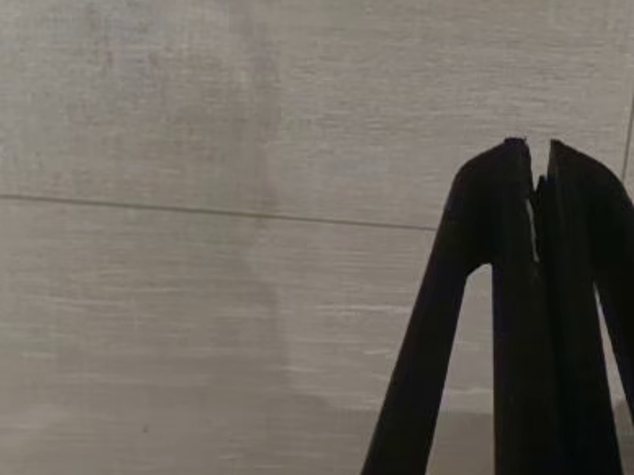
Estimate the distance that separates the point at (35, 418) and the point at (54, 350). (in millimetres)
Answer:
Approx. 41 mm
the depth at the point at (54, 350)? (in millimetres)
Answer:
Approx. 510 mm
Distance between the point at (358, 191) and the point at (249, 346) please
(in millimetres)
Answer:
Approx. 93 mm
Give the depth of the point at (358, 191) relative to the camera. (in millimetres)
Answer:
Approx. 458 mm
